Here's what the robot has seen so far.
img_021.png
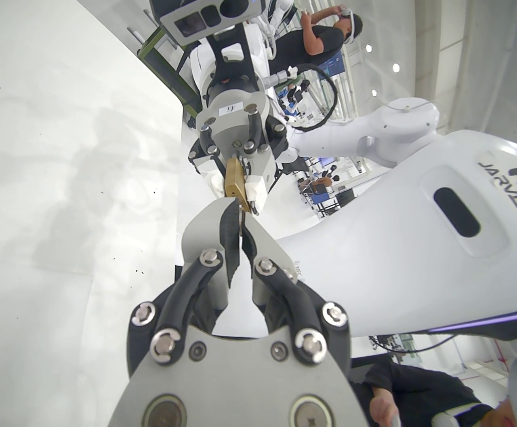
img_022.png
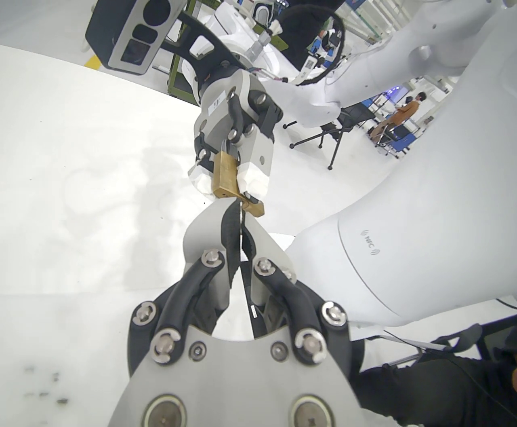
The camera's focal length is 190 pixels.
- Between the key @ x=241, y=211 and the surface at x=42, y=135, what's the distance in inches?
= 16.3
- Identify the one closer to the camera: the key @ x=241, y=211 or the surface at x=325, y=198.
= key @ x=241, y=211
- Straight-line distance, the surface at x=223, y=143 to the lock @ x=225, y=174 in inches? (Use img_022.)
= 1.6
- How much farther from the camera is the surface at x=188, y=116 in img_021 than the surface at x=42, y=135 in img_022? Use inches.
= 60.0
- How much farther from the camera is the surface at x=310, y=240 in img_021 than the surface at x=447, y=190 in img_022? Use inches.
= 6.0
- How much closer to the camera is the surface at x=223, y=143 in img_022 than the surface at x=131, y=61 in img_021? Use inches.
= 11.6
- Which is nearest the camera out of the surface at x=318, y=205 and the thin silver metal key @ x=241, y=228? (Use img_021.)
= thin silver metal key @ x=241, y=228
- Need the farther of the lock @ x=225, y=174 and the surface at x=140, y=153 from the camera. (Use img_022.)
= surface at x=140, y=153
